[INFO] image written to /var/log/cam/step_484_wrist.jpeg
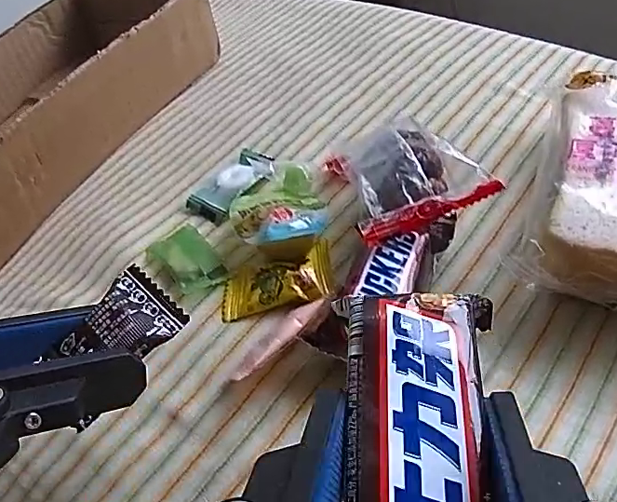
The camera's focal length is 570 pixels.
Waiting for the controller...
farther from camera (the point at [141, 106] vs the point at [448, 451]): The point at [141, 106].
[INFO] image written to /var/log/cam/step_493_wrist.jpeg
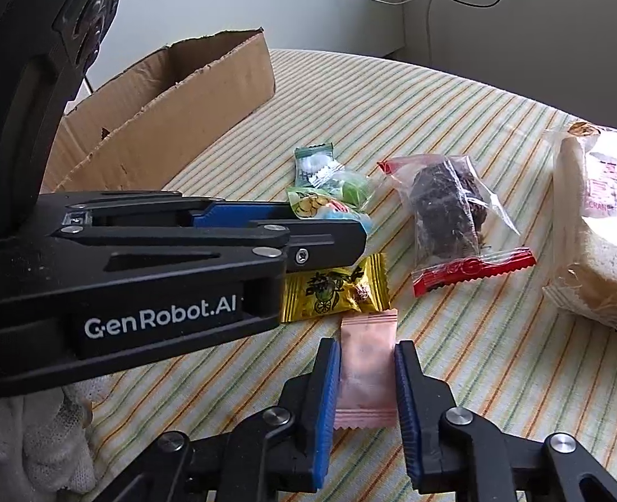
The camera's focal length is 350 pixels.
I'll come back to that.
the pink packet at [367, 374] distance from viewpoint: 112 mm.
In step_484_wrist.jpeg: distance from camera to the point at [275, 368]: 199 mm.
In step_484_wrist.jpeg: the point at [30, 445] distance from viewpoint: 197 mm.
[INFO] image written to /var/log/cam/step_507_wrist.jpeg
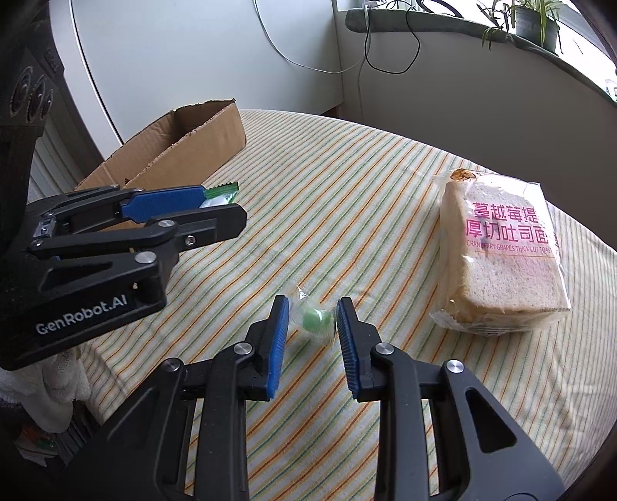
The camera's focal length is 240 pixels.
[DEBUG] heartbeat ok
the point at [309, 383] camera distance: 107 mm.
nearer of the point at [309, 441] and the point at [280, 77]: The point at [309, 441].
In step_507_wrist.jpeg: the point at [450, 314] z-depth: 99 mm.
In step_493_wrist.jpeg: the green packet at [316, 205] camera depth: 144 mm.
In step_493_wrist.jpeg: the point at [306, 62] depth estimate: 327 mm.
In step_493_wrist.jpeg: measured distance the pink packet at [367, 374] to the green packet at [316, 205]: 71 mm.
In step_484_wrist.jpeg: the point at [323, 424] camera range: 103 mm.
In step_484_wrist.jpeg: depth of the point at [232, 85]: 351 mm.
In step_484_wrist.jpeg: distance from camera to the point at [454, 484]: 93 mm.
